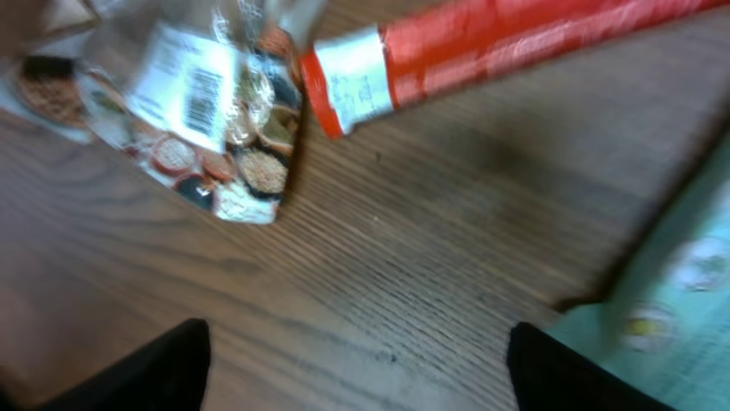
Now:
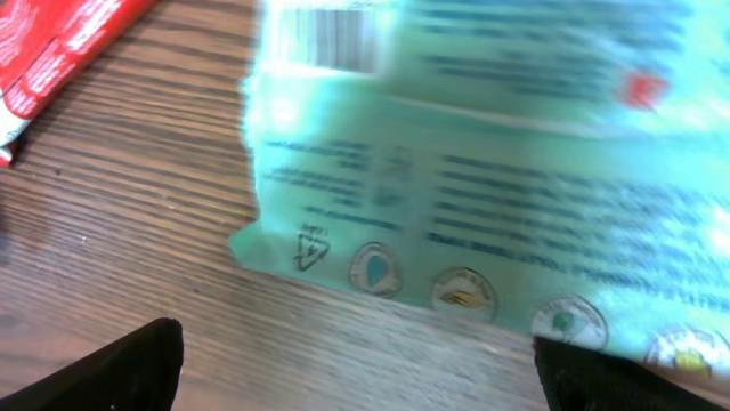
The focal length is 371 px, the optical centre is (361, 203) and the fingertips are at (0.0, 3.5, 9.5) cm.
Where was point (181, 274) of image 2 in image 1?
[472, 280]
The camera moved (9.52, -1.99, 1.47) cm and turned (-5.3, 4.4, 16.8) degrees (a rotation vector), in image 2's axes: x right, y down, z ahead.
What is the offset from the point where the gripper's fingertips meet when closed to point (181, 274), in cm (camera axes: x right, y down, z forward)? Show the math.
Same point in image 1: (472, 280)
Lens distortion: small
Without the rotation = (472, 280) rotated by (5.3, -4.4, -16.8) degrees = (453, 214)
Parallax in x = 453 - 181 = 272 px
Pixels from centre = 453 - 361 = 92 px
Depth = (focal length * move right - pixels from centre * move ahead) / parallax = (371 * 9.52 - 92 * 1.47) / 272 = (3531.92 - 135.24) / 272 = 3396.68 / 272 = 12.5 cm
Right of the camera = (x - centre x) * depth / focal length = (181 - 361) * 12.5 / 371 = -6.1 cm
Down from the camera = (y - centre y) * depth / focal length = (274 - 203) * 12.5 / 371 = 2.4 cm
From the fingertips = (right, down, depth) - fingertips = (-6.1, 2.4, 12.5) - (0.0, 3.5, 9.5) = (-6.1, -1.1, 3.0) cm
Would the fingertips close on that exact spot? no
